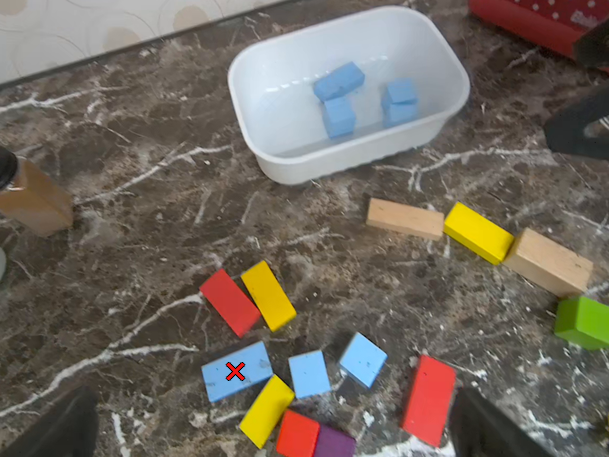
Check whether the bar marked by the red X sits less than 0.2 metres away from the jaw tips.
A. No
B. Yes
A. No
